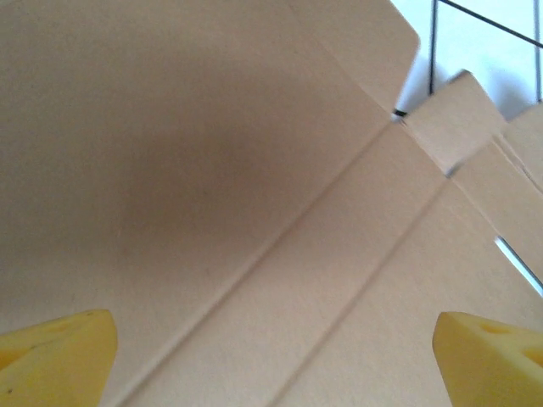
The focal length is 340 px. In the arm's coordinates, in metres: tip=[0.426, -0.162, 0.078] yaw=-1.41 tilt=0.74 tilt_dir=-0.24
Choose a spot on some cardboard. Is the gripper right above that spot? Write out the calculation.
Cardboard: at (212, 181)
Going straight down, the gripper lands at: (224, 307)
Gap right in the image ≈ -0.008 m
Gap up in the image ≈ 0.060 m
Image right, in the arm's axes = (cos(yaw), sin(yaw)) = (cos(-1.41), sin(-1.41)) = (0.160, -0.987)
Image up, in the arm's axes = (-sin(yaw), cos(yaw)) = (0.987, 0.160)
Move = gap right × image right + gap up × image up = -0.008 × (0.160, -0.987) + 0.060 × (0.987, 0.160) = (0.058, 0.017) m
Target = tip + move = (0.426, -0.162) + (0.058, 0.017) = (0.484, -0.145) m
Length of the move = √(0.058² + 0.017²) = 0.060 m
Lined up (within 0.02 m)? 0.060 ≥ 0.02, so no
